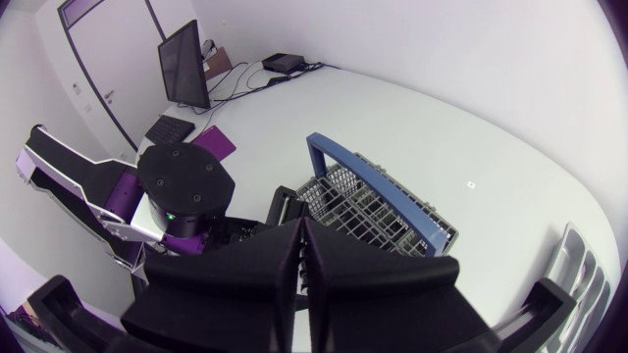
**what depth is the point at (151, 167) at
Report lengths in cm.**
13.1 cm.

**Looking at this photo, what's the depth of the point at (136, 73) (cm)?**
185.6 cm.

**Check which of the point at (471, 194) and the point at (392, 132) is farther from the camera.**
The point at (392, 132).

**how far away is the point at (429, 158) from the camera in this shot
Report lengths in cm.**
46.8 cm.

